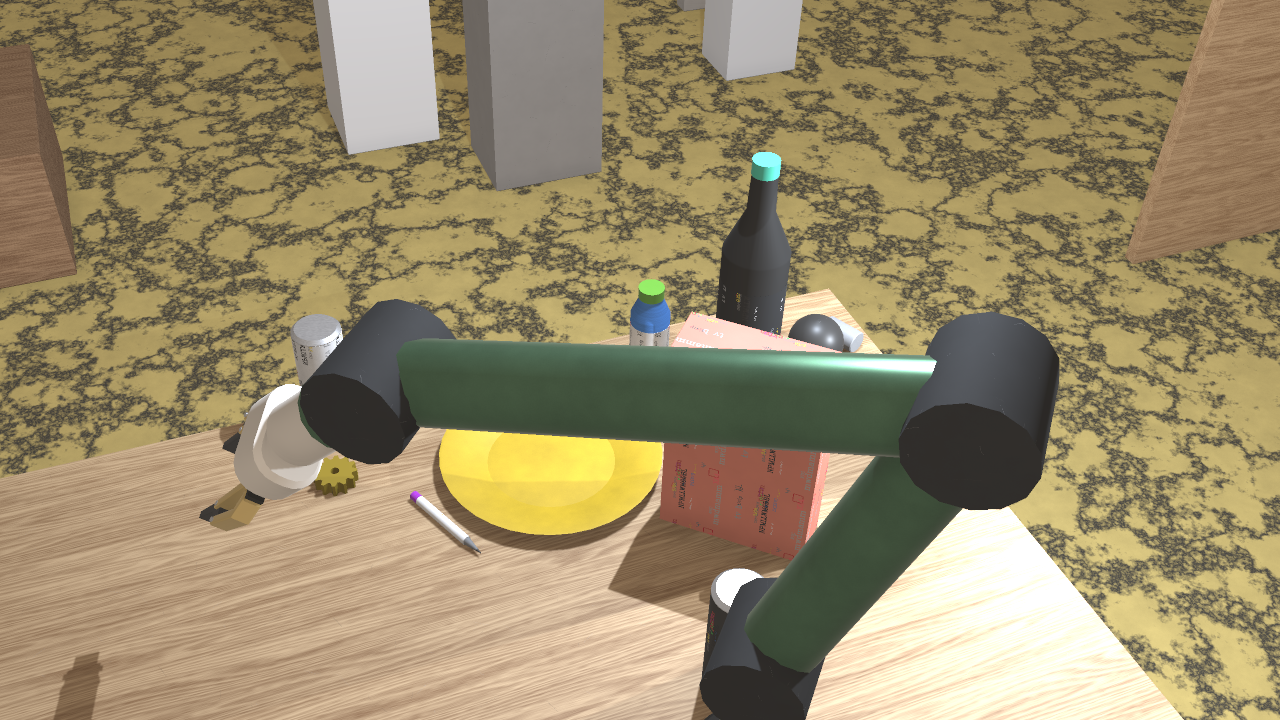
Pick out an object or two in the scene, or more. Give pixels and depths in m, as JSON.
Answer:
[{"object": "plate", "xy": [547, 478], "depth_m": 1.402}, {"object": "bottle", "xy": [756, 256], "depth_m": 1.391}]

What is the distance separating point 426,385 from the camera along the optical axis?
90.9 cm

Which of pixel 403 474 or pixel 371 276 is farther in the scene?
pixel 371 276

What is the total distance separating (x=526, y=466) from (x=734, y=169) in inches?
80.47

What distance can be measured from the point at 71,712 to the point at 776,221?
0.835m

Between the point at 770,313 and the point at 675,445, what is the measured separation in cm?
23.0

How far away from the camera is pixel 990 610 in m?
1.289

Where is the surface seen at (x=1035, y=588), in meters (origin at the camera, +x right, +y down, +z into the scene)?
(0.400, 0.231, 1.313)

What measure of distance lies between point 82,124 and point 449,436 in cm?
243.4

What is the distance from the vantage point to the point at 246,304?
2.849 meters

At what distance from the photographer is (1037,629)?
1.273 meters

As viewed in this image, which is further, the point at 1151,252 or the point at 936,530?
the point at 1151,252

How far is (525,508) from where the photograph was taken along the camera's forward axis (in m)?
1.364

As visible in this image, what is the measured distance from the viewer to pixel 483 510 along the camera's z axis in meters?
1.348

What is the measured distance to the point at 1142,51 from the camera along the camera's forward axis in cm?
390.8

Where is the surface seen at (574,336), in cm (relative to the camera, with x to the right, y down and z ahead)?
(-14.1, -5.1, 280.2)

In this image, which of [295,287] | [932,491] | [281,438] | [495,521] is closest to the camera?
[932,491]

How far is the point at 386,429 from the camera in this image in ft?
3.014
